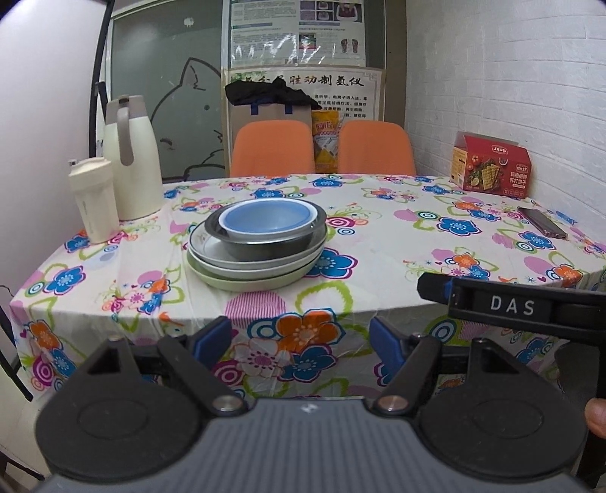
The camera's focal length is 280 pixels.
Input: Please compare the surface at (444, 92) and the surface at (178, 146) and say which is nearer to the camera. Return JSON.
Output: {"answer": "surface at (444, 92)"}
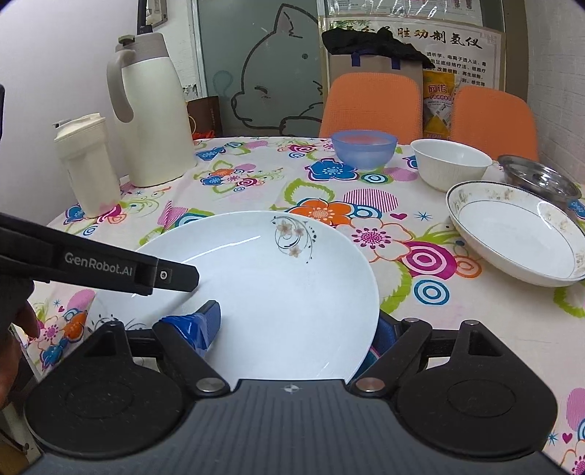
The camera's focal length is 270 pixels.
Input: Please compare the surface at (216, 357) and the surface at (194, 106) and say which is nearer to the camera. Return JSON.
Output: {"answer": "surface at (216, 357)"}
